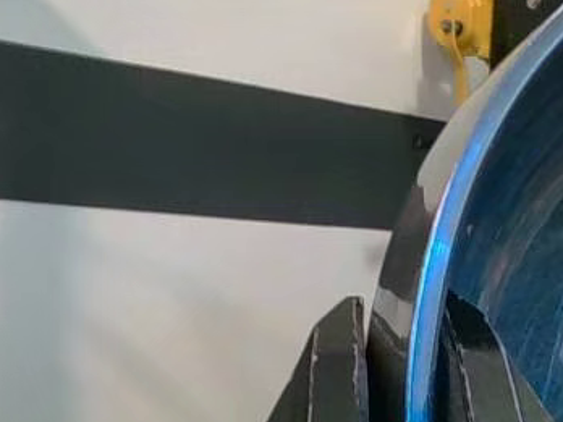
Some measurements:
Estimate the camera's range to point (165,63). 86.2 cm
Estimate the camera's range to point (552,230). 13.2 cm
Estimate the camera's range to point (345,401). 7.4 cm
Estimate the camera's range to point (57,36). 80.9 cm
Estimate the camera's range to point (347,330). 8.5 cm
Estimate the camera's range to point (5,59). 78.7 cm
